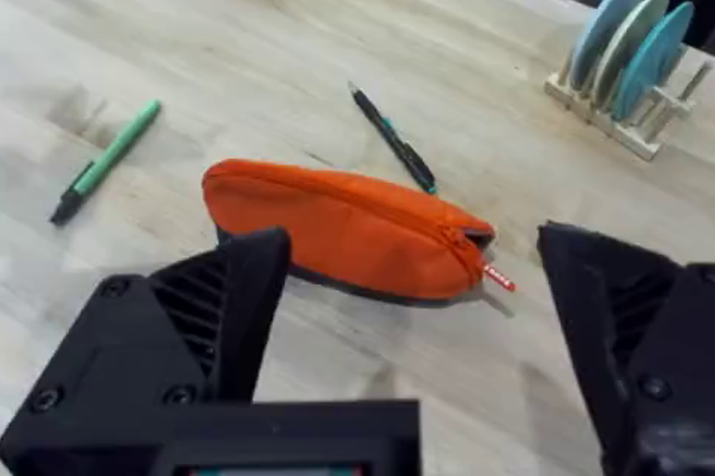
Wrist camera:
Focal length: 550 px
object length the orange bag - 224 mm
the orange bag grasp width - 88 mm
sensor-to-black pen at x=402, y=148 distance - 518 mm
